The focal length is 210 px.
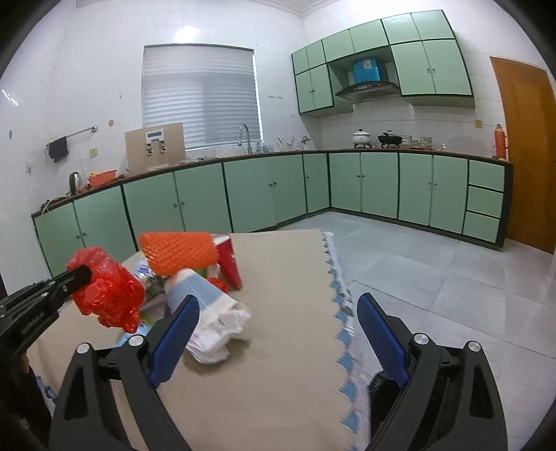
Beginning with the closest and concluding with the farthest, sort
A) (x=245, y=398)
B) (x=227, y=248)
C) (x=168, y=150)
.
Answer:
(x=245, y=398)
(x=227, y=248)
(x=168, y=150)

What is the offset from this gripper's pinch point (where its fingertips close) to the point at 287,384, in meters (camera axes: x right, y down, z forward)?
(0.008, 0.110, 0.045)

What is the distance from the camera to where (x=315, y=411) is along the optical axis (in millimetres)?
141

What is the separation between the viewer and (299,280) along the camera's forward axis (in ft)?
1.170

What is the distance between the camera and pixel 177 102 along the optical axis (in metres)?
1.755

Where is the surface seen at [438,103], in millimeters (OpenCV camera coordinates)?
(1679, -1410, 1434)

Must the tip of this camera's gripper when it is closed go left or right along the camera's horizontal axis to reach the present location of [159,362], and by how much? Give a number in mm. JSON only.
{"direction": "left", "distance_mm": 47}

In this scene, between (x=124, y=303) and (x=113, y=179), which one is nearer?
(x=124, y=303)

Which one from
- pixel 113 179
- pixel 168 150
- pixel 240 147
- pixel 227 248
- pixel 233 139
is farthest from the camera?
pixel 233 139

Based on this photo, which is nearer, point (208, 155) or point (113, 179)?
point (113, 179)

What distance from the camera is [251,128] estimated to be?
7.747 feet

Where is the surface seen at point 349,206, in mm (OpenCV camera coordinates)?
(847, -360, 2461)

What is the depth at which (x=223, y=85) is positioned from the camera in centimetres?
199.3

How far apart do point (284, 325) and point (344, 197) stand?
242.1 centimetres

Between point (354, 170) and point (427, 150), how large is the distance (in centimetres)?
89.7

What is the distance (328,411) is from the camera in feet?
0.455

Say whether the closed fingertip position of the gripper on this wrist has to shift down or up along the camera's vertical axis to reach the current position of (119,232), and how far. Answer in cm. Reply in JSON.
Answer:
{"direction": "up", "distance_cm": 6.7}

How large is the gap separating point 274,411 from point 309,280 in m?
0.228

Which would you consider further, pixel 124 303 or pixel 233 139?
pixel 233 139

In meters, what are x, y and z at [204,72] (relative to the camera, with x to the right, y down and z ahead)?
(-0.849, -1.892, 1.810)

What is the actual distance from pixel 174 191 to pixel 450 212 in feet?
7.861

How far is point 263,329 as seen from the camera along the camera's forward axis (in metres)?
0.257

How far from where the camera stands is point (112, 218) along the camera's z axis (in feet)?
4.126

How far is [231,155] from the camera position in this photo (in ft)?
6.332

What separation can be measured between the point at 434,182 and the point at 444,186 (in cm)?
10.8

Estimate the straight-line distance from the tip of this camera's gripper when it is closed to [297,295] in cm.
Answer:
19.7

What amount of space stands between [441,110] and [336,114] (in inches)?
60.60
